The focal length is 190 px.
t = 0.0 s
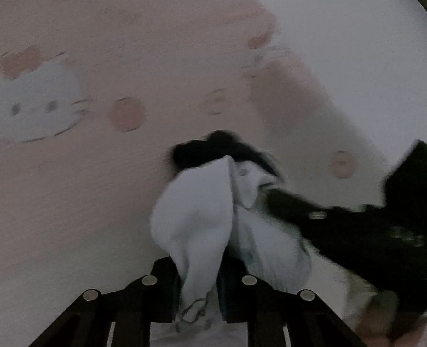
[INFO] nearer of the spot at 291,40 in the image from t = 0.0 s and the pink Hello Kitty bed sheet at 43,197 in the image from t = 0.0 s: the pink Hello Kitty bed sheet at 43,197 in the image from t = 0.0 s
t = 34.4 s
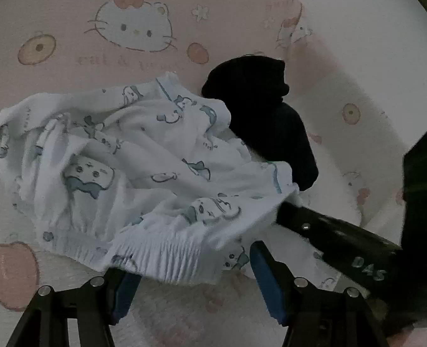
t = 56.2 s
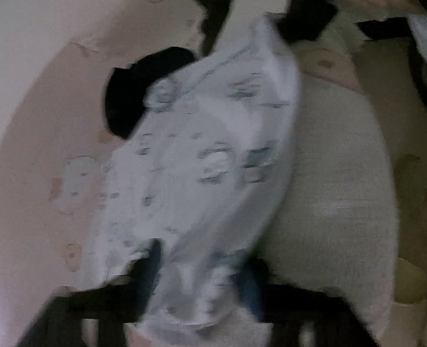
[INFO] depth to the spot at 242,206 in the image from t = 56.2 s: 111 mm
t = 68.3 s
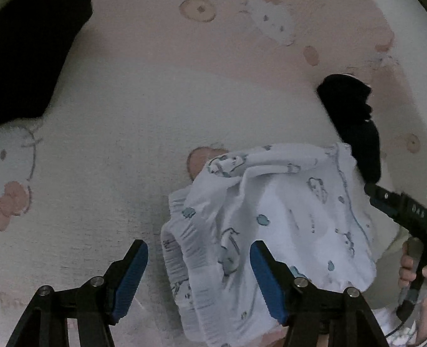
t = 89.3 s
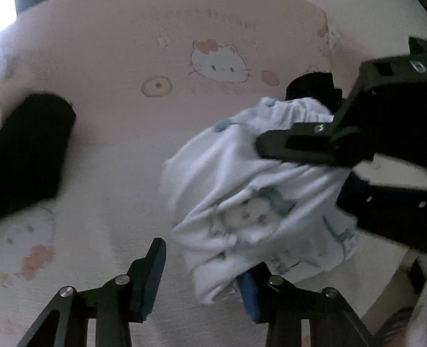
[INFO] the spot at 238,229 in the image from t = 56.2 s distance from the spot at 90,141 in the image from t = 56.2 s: 529 mm
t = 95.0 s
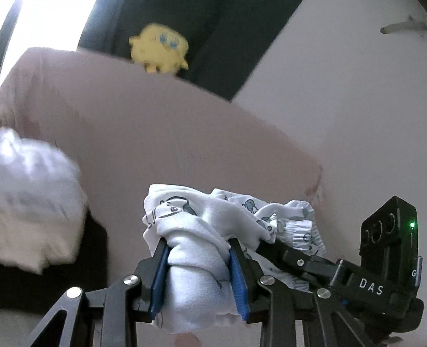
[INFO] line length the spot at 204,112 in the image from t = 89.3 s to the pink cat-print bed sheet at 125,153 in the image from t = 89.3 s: 179 mm
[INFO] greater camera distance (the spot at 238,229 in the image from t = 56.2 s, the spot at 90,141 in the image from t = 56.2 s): the spot at 90,141 in the image from t = 56.2 s
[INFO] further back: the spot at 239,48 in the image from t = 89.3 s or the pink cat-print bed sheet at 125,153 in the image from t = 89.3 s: the spot at 239,48 in the image from t = 89.3 s
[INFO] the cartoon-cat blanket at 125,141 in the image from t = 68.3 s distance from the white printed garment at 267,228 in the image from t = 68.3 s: 142 mm
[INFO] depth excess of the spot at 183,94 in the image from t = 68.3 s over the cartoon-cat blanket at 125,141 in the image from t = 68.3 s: 43 mm
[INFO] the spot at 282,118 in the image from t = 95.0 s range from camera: 718 mm
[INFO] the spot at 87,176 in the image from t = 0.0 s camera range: 218 mm
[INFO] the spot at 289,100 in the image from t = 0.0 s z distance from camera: 437 mm
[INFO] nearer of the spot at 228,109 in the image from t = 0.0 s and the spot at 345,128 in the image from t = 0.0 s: the spot at 345,128 in the image from t = 0.0 s
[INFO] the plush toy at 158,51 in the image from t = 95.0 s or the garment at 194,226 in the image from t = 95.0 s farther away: the plush toy
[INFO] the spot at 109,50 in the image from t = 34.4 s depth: 250 mm
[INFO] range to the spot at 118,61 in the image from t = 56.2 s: 546 mm
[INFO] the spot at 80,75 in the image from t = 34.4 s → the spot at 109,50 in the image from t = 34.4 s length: 86 mm
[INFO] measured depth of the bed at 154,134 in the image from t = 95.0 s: 510 mm
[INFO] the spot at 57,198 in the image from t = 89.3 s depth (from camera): 195 mm
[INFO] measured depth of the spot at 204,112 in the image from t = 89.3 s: 373 mm
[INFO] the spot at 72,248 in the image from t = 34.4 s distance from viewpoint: 104 mm
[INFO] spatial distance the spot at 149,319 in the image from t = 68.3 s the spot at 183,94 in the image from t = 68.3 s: 223 mm
